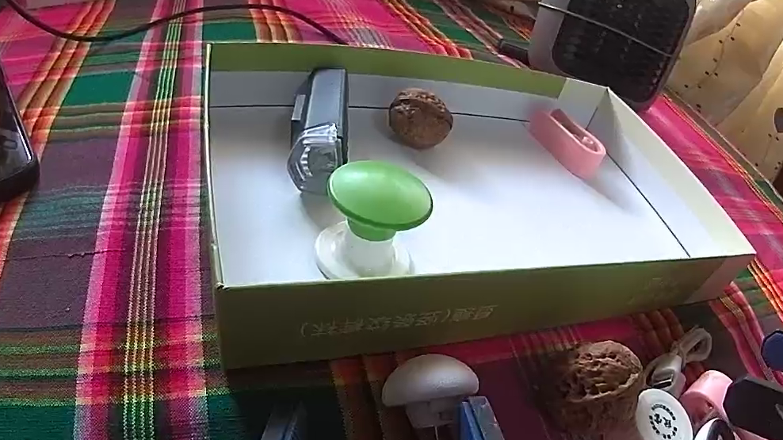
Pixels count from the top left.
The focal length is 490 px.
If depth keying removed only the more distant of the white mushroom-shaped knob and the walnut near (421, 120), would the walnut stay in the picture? No.
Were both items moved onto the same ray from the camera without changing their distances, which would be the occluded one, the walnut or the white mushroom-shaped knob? The walnut.
